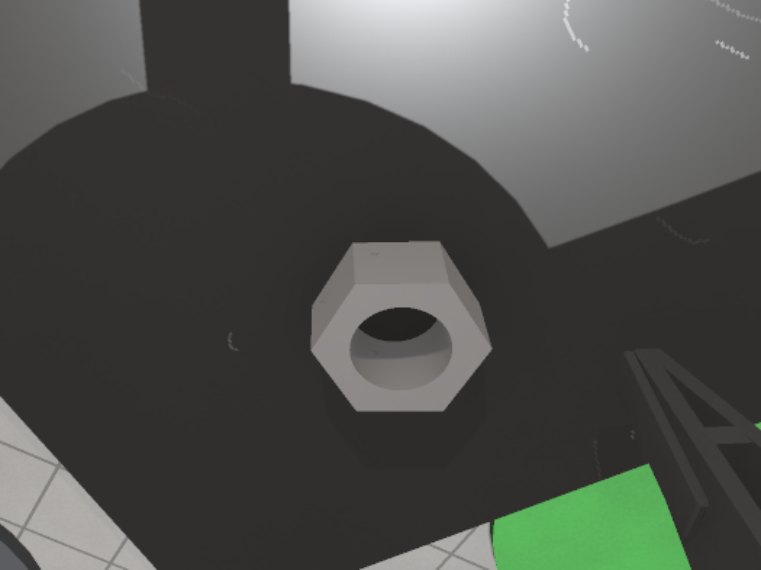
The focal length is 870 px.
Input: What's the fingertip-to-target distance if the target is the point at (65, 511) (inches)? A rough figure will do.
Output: Approximately 5 inches
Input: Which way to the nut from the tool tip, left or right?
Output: Right
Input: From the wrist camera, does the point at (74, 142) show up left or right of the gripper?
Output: Left
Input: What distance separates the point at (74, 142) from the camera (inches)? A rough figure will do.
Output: Approximately 4 inches
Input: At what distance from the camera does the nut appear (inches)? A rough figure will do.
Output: Approximately 5 inches
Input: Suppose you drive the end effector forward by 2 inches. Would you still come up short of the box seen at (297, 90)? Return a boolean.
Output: False
